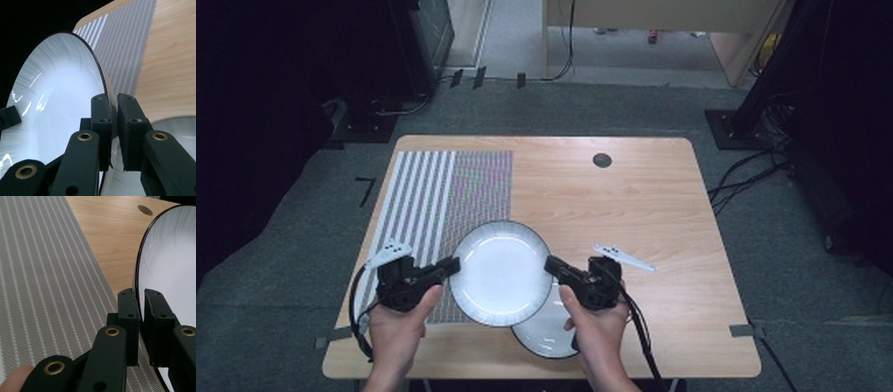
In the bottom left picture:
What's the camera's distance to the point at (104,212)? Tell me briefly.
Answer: 411 millimeters, roughly.
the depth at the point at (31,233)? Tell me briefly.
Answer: The depth is 297 millimeters.
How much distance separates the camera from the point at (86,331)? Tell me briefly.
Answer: It's roughly 226 millimeters from the lens.
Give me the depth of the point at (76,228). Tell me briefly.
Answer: It's roughly 344 millimeters from the lens.
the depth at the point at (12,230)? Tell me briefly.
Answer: 289 millimeters or so.
